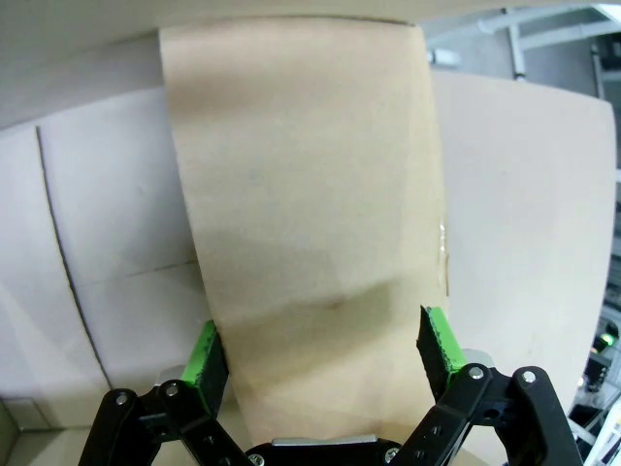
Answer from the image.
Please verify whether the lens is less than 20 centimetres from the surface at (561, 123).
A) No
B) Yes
A)

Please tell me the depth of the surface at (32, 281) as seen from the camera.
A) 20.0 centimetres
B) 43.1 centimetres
A)

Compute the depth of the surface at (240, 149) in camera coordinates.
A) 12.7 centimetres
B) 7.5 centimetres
A)

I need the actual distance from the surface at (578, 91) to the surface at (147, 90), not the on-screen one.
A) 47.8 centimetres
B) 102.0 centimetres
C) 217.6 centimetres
C)

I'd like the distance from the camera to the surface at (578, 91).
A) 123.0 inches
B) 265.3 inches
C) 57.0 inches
C)

